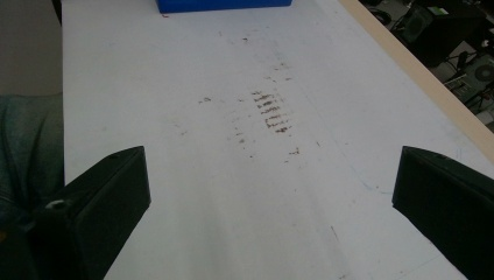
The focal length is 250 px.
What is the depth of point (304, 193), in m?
0.275
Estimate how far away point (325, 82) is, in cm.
37.8
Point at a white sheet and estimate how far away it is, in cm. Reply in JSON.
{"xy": [245, 145], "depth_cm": 29.7}
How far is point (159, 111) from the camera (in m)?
0.305
